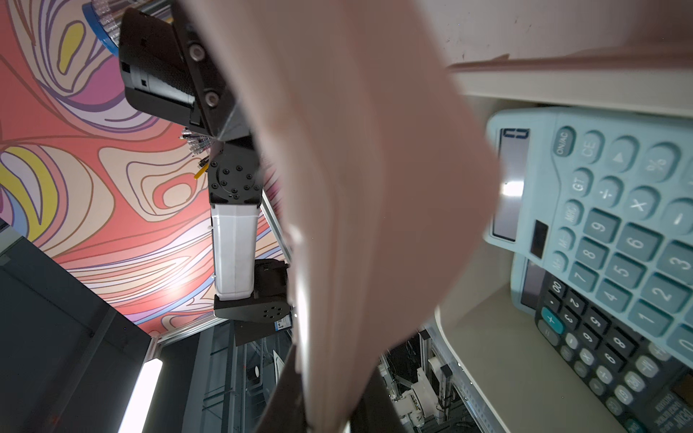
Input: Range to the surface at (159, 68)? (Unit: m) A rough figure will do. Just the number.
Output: 0.20
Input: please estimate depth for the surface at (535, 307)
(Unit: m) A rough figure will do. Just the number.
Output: 0.26
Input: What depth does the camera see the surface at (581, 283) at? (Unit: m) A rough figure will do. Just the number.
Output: 0.17
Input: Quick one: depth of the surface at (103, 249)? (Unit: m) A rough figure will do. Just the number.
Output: 0.66
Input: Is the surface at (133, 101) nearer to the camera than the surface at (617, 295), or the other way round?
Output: surface at (617, 295)
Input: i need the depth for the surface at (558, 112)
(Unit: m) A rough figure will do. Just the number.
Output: 0.15
